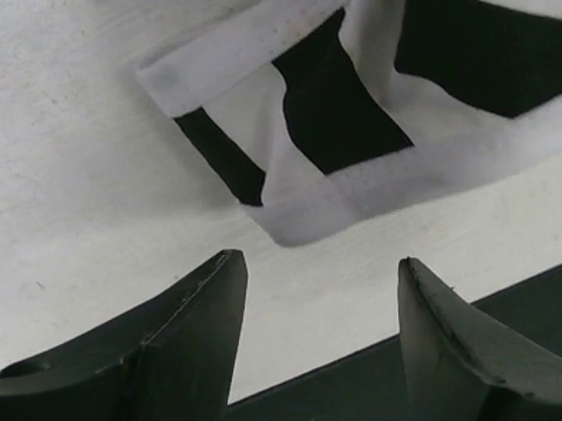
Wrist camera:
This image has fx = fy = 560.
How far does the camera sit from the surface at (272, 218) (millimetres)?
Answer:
134 millimetres
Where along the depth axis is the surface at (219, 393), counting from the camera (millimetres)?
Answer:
126 millimetres
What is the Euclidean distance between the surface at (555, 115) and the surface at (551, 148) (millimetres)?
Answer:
8 millimetres
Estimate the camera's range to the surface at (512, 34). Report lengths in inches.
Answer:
3.6 inches
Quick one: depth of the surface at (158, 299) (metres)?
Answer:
0.111 metres
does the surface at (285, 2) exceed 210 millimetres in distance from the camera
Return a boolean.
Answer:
False
